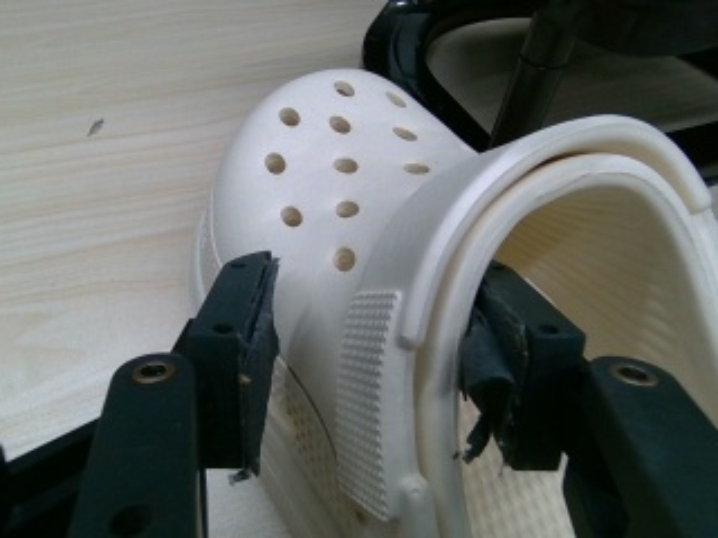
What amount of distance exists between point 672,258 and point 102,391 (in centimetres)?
16.9

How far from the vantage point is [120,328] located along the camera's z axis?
17.5 centimetres

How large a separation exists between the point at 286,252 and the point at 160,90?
207mm

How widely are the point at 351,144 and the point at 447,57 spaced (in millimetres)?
211

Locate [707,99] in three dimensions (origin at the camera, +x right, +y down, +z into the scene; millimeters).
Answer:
(219, -107, 323)

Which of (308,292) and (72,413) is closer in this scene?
(308,292)

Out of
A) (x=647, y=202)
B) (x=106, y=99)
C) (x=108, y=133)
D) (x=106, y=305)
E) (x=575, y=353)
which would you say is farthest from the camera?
(x=106, y=99)

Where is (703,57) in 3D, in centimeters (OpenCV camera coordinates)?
(23.2, -14.3, 34.6)

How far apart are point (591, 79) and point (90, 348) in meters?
0.332

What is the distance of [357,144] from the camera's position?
16.4cm

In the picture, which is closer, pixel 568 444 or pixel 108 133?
pixel 568 444

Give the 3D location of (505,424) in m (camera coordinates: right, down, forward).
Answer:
(0.023, 0.024, 0.078)

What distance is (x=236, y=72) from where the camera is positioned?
302mm

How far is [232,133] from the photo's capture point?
259 mm

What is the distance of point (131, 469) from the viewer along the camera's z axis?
0.167 ft

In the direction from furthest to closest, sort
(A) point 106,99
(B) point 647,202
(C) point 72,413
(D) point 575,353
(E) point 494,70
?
(E) point 494,70, (A) point 106,99, (C) point 72,413, (B) point 647,202, (D) point 575,353

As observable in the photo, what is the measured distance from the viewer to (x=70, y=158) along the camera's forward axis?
0.235 m

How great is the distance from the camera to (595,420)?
0.068 m

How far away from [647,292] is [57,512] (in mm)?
130

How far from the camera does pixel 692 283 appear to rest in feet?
0.366

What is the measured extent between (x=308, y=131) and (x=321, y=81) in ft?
0.088

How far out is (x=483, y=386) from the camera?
0.077 m

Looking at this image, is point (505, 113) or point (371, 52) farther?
point (371, 52)
